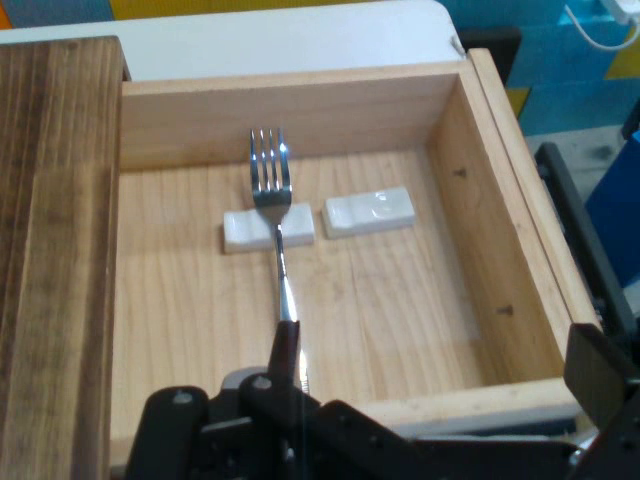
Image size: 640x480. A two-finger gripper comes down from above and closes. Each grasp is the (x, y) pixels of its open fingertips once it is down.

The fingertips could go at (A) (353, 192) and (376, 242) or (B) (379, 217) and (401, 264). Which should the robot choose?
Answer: A

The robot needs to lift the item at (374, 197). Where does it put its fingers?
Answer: [[359, 192], [375, 242]]

